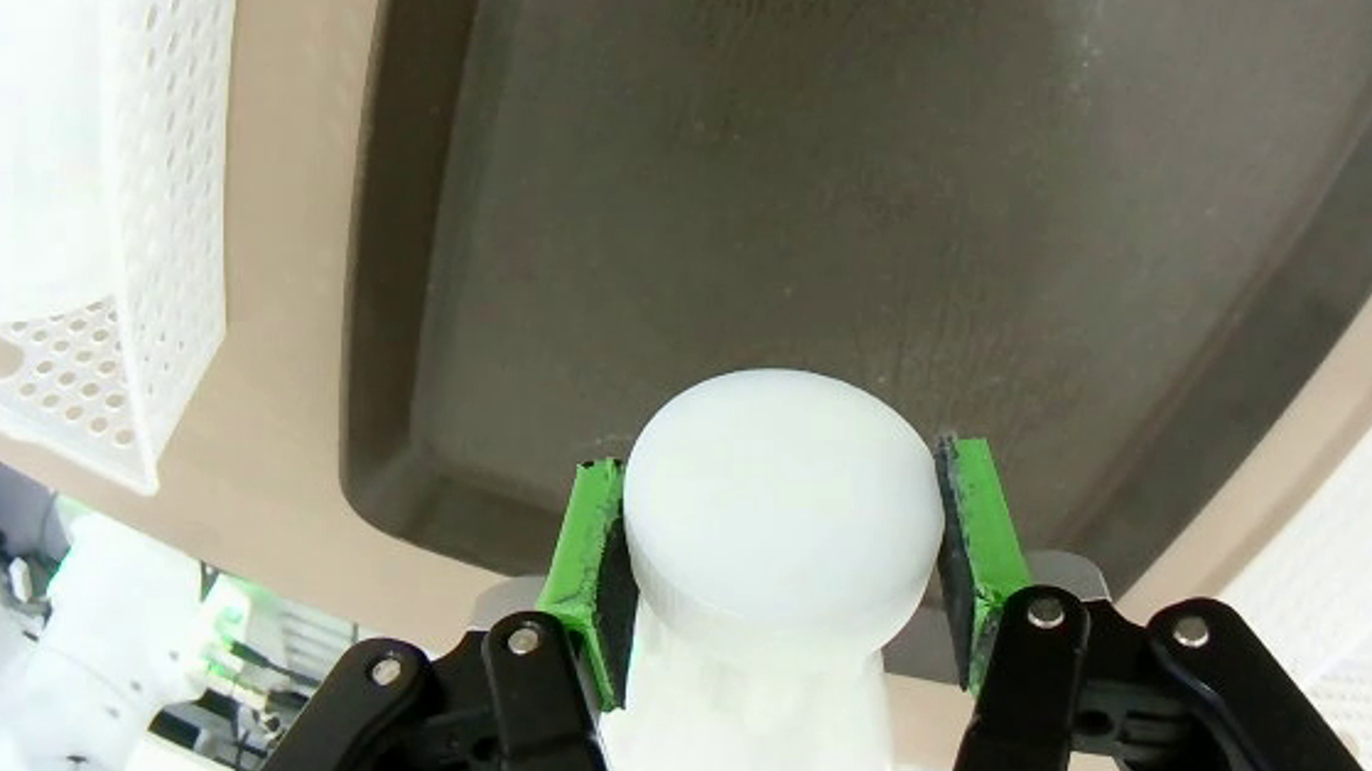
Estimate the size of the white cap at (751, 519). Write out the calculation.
Real size ≈ 4.8 cm
Opposite edges: (624, 519), (941, 519)
Apparent size = 941 − 624 = 317 px
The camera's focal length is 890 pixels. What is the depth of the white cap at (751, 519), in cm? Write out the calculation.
Depth = focal length × real size ÷ apparent size = 890 × 4.8 ÷ 317 = 13.5 cm
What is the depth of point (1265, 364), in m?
0.26
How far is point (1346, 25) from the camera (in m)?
0.21
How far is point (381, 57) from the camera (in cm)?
20.0
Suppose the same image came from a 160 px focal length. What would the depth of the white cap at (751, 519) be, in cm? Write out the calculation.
Depth = focal length × real size ÷ apparent size = 160 × 4.8 ÷ 317 = 2.4 cm
